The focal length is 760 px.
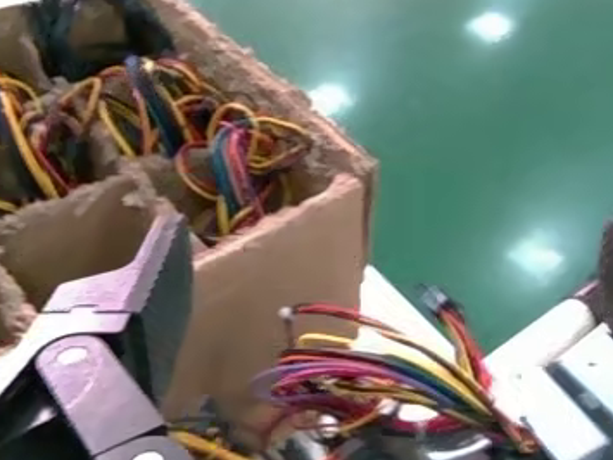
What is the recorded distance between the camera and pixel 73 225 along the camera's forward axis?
41.9cm

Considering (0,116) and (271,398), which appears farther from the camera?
(0,116)

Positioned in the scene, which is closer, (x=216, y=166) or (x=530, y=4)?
(x=216, y=166)

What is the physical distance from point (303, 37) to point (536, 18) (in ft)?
2.489

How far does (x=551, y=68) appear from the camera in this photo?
7.063 feet

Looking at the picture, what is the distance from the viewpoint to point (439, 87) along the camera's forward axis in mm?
2057

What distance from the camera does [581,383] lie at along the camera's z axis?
37.3 centimetres

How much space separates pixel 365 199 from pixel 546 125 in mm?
1698

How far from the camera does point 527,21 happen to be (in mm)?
2303

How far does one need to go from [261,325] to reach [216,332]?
0.031 m

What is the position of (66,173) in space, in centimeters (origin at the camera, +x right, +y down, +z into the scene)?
(-13.9, -3.3, 44.5)

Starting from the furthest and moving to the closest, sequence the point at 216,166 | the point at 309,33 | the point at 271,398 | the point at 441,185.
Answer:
the point at 309,33, the point at 441,185, the point at 216,166, the point at 271,398

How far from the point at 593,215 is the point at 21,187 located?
159.9cm

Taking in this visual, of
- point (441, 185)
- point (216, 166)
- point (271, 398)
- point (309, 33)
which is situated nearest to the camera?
point (271, 398)

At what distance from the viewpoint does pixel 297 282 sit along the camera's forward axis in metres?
0.413

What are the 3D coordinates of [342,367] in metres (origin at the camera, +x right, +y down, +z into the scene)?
(0.016, 0.059, 0.327)

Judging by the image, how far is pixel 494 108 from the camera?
6.618 ft

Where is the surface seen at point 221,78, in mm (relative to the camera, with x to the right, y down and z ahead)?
(-54, -97, 483)

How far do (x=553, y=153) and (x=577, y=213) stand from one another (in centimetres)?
20.7

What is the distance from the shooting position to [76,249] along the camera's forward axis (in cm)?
42.9

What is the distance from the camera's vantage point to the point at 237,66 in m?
0.475

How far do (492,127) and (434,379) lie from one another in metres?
1.733
